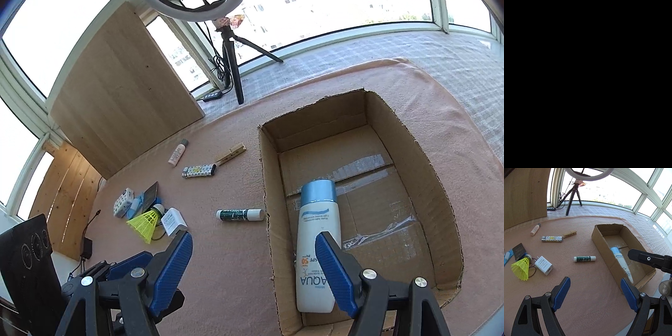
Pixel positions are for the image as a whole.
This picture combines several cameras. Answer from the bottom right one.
In terms of distance to the camera, which is greater: the pink cloth near (590, 292) or the patterned lighter near (552, 238)? Answer in a sentence.

Comparing the patterned lighter near (552, 238) and the pink cloth near (590, 292), the more distant object is the patterned lighter.

Looking from the camera, how much further away is the white cap near (593, 258) than the white charger plug near (544, 265)? Answer in a sentence.

The white cap near (593, 258) sits deeper in the scene than the white charger plug near (544, 265), by 6.5 centimetres.

what is distance between the surface at (584, 194) and the patterned lighter near (552, 238)
Answer in a sentence.

As the crow flies, the surface at (584, 194) to the patterned lighter near (552, 238) is 50.1 centimetres.

what depth is the small pink tube near (535, 229) at
Answer in a sentence.

Seen from the camera, the small pink tube near (535, 229) lies at a depth of 29.6 centimetres.

How far away from the viewer does the wooden clothespin near (569, 234) sit? Answer in a sentence.

The wooden clothespin near (569, 234) lies at roughly 32.4 centimetres from the camera.

i need the depth for the surface at (597, 303)
Tell me briefly.

The camera depth at the surface at (597, 303) is 20.4 centimetres.

